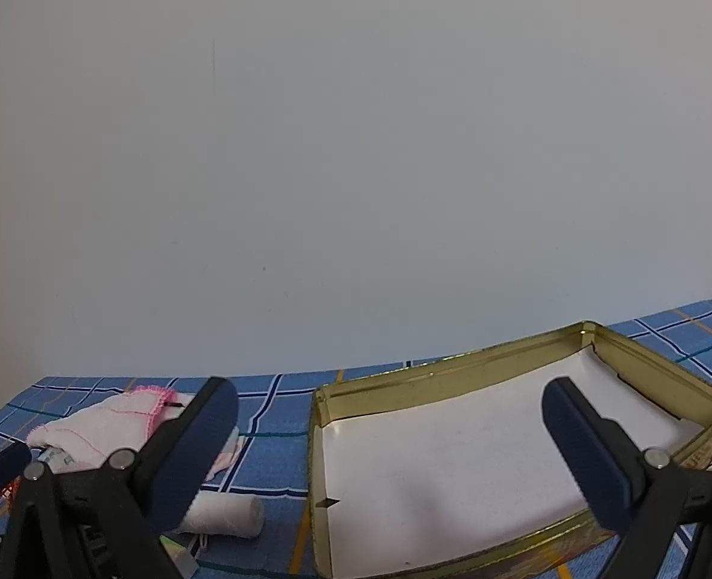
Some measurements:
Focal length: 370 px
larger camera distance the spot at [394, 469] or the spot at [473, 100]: the spot at [473, 100]
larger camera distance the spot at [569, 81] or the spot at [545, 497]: the spot at [569, 81]
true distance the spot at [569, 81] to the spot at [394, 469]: 41.2 centimeters
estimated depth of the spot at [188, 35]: 32.2 centimeters
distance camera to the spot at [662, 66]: 26.4 centimeters
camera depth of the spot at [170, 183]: 38.5 centimeters
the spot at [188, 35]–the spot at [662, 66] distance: 58.5 centimeters
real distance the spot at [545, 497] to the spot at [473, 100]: 35.5 centimeters
